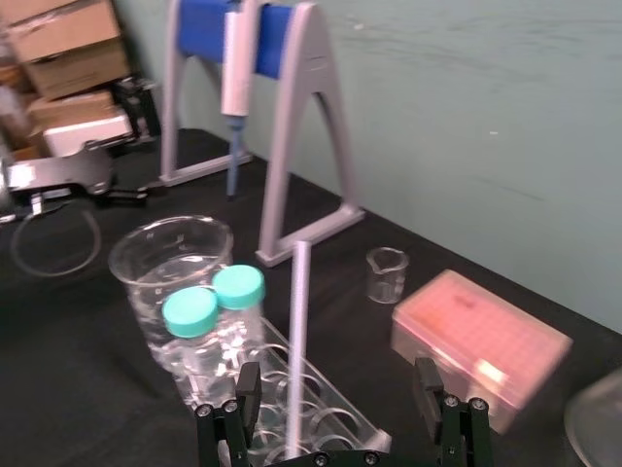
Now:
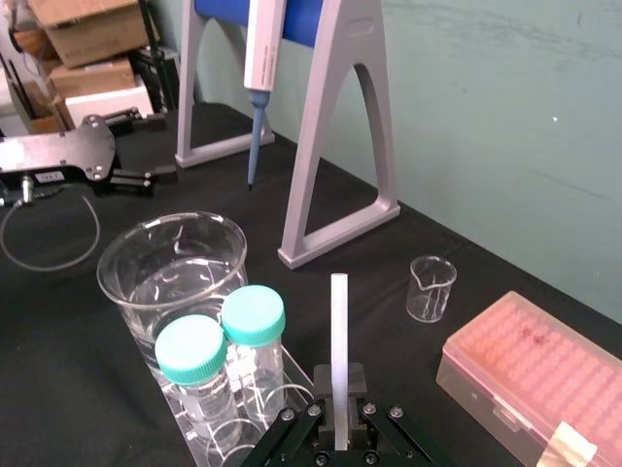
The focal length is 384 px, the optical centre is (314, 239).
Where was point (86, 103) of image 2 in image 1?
[67, 133]
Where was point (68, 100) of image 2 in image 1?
[49, 131]
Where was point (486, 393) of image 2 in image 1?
[428, 347]
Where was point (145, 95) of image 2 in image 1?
[124, 124]
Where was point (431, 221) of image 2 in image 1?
[391, 222]
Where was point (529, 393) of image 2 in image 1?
[460, 343]
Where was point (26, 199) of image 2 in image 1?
[38, 213]
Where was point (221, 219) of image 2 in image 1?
[210, 220]
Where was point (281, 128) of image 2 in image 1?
[256, 150]
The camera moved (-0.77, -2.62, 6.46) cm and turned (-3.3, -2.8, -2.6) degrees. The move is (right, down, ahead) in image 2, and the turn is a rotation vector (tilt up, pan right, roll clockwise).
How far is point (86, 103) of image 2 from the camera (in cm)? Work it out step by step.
In image 1: (67, 133)
Lens distortion: small
Without the rotation = (67, 133) rotated by (3.3, 2.8, 2.6) degrees = (94, 102)
Shift in x = 94 - 86 = 8 px, too small to triangulate
Depth by eye: about 147.6 cm
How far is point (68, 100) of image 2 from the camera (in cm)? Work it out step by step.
In image 1: (49, 131)
Lens distortion: small
Without the rotation = (49, 131) rotated by (3.3, 2.8, 2.6) degrees = (77, 99)
Shift in x = 77 - 68 = 9 px, too small to triangulate
Depth by eye: about 146.3 cm
